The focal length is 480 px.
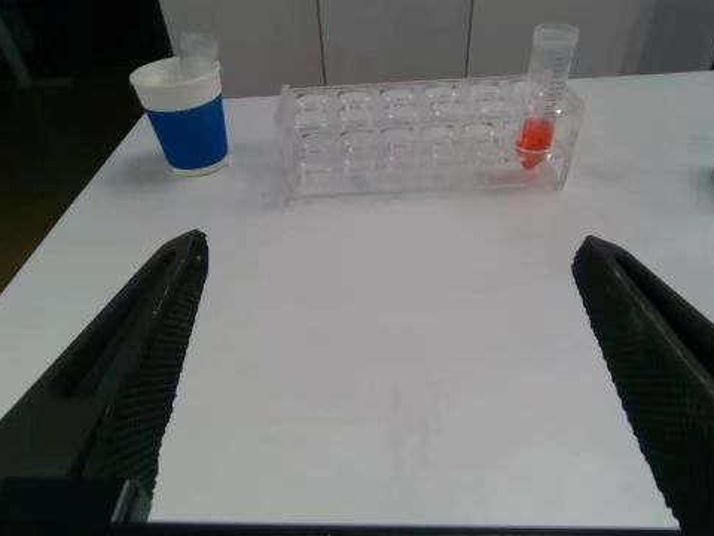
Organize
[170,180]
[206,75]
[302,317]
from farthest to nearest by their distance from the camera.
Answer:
[170,180], [206,75], [302,317]

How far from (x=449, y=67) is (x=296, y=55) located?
0.424 meters

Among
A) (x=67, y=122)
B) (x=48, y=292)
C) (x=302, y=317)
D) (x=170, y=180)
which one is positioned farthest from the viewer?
(x=67, y=122)

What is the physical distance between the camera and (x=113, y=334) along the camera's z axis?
8.5cm

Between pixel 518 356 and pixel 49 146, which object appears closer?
pixel 518 356

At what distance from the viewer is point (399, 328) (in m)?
0.300

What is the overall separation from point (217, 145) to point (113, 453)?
16.15 inches

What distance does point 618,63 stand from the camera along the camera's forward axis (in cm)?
107.6

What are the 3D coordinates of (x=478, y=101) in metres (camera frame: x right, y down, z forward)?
(0.099, -0.136, 0.396)

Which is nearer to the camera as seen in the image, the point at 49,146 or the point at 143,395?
the point at 143,395

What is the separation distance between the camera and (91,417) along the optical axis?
0.226 feet

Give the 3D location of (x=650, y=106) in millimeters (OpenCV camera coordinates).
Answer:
(318, -174, 523)

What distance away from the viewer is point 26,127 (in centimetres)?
243.9

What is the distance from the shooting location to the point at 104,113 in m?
2.500

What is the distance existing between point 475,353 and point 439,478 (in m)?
0.080

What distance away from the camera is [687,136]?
1.547ft

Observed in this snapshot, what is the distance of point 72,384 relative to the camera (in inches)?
2.97

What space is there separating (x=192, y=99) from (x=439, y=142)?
0.692 feet

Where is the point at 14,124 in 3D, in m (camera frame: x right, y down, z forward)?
(-1.816, -0.760, 2.478)

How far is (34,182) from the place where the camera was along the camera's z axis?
6.652 ft

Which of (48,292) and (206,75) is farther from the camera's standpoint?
(206,75)

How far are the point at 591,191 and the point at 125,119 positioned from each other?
2.563m

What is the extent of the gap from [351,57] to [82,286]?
3.804 feet
